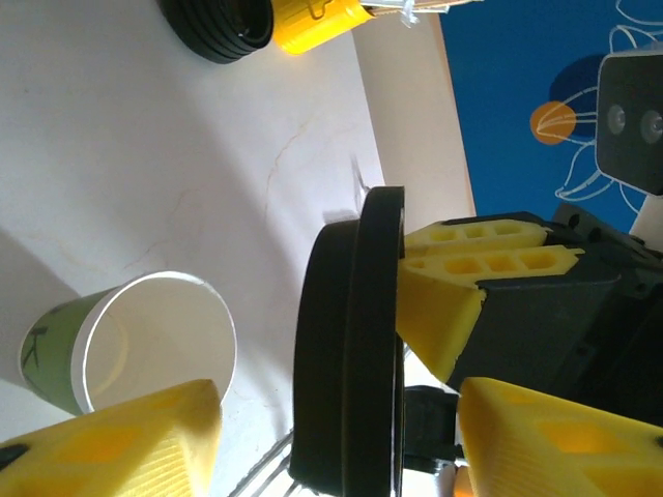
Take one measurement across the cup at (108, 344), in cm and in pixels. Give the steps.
Physical size ≈ 12.1 cm
Edge pixels: (19, 354), (233, 330)
Size in the image = √((233 - 19)² + (354 - 330)²) = 215 px
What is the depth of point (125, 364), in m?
0.284
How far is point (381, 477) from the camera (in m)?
0.078
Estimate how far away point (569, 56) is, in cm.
56.8
